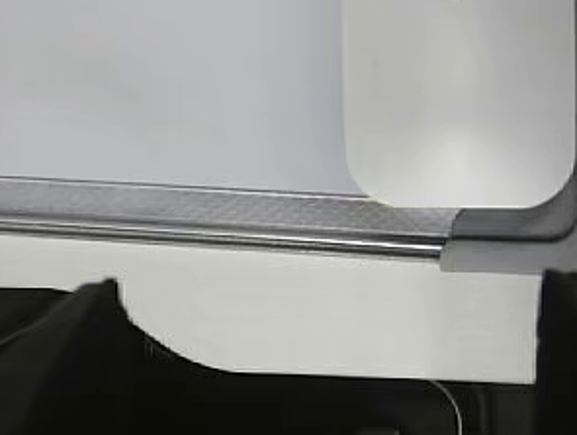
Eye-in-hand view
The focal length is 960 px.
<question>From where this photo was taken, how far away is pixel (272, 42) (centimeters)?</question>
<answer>29.6</answer>
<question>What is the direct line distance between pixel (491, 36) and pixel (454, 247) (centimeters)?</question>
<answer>6.4</answer>
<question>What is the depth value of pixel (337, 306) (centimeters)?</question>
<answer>30.4</answer>
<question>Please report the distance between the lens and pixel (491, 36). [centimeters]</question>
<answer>25.5</answer>
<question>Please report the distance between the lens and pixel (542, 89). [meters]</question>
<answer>0.252</answer>
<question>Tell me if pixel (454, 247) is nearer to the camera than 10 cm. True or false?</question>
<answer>false</answer>
